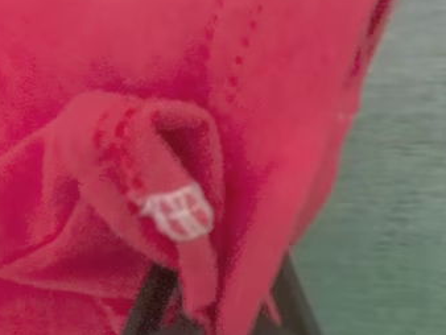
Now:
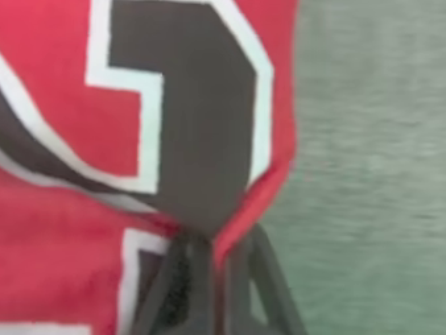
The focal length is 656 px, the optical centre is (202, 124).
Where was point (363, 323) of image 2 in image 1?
out of view
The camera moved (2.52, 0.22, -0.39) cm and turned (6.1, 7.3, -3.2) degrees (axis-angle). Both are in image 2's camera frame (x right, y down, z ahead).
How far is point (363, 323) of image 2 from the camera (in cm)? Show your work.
In image 1: out of view, so can't triangulate
Estimated depth ~ 12.1 cm
